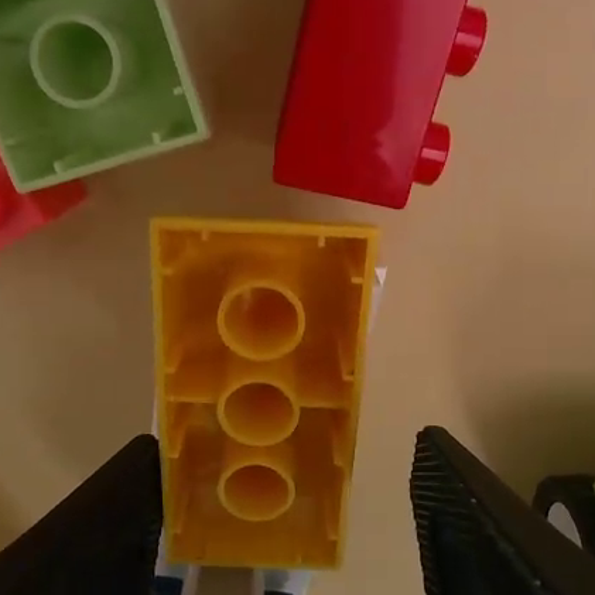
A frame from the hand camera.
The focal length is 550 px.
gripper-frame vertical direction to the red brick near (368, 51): Up.
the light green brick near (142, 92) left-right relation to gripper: Left.
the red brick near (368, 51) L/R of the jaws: Right.
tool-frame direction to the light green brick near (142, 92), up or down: Up.
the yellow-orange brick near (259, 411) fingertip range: 0.011 metres.
